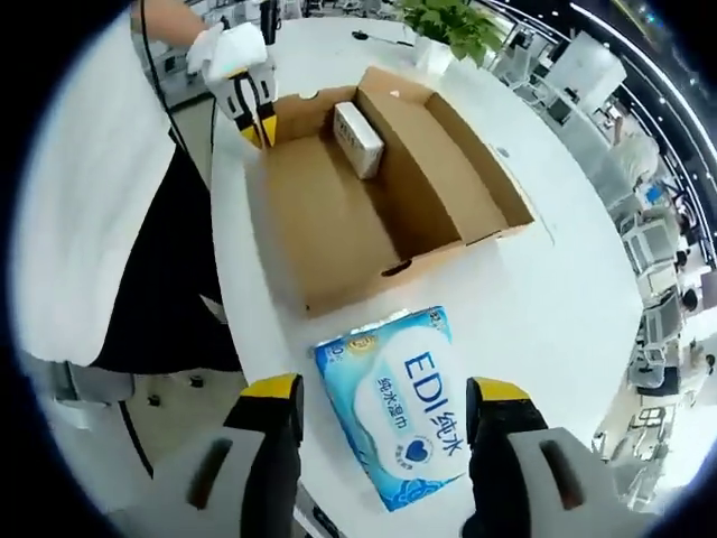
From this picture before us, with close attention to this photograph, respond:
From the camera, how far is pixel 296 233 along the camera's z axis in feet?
0.921

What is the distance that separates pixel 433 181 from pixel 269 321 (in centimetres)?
24.7

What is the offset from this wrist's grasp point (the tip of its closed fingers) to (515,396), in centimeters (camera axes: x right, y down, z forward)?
(4.6, -0.5, -5.2)

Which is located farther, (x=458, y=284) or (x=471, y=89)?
(x=471, y=89)

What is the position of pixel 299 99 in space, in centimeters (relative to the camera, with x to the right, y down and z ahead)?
(-11.2, -25.6, 26.2)

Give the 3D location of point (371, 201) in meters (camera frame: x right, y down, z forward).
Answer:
(-0.007, -0.101, 0.317)

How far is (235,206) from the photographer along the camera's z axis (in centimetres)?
27.7

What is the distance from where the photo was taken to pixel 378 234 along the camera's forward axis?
0.998 ft

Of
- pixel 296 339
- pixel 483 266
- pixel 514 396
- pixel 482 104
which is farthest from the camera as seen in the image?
pixel 482 104

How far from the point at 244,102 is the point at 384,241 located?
0.916ft

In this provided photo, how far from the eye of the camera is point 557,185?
50.1 cm

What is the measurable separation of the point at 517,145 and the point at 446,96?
23.7 centimetres

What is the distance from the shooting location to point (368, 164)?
29.5cm

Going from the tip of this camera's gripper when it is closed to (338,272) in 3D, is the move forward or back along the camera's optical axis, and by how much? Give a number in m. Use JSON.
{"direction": "forward", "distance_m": 0.151}

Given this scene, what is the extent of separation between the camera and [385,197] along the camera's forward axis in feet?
1.057

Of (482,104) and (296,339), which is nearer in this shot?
(296,339)

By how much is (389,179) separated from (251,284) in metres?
0.223

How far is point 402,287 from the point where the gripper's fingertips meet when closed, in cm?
17.4

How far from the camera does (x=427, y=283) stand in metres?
0.306

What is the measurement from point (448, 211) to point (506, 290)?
0.186m

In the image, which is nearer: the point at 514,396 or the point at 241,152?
the point at 514,396

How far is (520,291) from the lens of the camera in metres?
0.342

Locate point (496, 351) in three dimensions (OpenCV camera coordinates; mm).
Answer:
(176, 113, 300)

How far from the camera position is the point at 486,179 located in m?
0.311

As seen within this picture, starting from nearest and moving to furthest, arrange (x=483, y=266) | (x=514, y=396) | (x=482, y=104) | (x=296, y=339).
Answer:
(x=514, y=396)
(x=296, y=339)
(x=483, y=266)
(x=482, y=104)

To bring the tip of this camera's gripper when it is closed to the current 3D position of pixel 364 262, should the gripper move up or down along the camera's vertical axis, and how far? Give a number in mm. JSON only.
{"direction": "up", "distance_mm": 69}

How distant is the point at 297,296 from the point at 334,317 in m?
0.050
